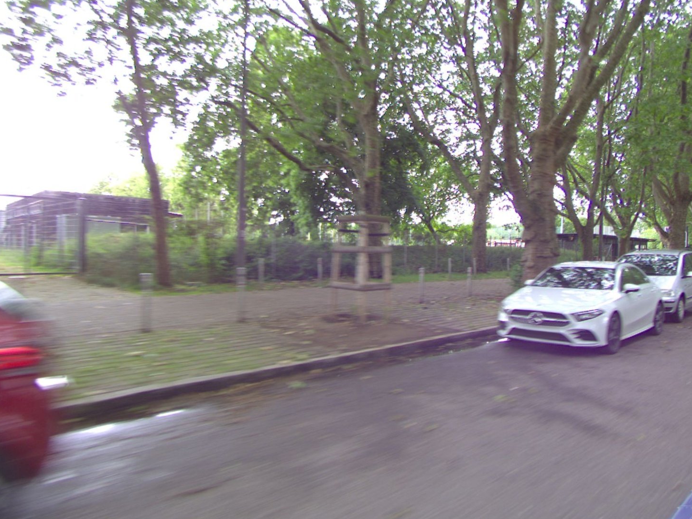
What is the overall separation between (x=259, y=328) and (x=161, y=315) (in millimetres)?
2236

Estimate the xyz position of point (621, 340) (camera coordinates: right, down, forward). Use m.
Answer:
(4.40, 1.24, 7.79)

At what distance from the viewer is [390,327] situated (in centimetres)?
834

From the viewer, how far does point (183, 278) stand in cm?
1483

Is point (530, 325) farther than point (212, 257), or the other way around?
point (212, 257)

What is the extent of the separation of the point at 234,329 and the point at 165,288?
5871 millimetres

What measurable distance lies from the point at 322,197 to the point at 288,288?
529 inches

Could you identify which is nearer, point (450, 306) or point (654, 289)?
point (654, 289)

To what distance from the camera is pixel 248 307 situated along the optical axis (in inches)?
418

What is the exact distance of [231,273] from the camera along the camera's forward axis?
55.6 feet

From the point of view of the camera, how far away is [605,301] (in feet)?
25.1

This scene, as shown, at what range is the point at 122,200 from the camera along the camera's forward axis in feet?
112

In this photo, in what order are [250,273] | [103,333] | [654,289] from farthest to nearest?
[250,273] → [654,289] → [103,333]

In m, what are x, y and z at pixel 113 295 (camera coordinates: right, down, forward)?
(-5.74, 0.86, 11.47)

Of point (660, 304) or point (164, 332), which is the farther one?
point (660, 304)

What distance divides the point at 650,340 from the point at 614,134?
125 ft

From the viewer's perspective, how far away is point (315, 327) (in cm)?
831

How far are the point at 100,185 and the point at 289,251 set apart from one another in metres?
60.1

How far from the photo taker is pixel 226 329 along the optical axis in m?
7.98

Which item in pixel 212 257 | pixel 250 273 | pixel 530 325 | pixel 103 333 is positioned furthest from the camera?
pixel 250 273

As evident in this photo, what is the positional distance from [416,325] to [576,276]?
3645 millimetres

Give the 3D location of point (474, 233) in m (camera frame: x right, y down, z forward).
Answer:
(6.60, -1.27, 24.75)

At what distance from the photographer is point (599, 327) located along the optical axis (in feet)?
24.3
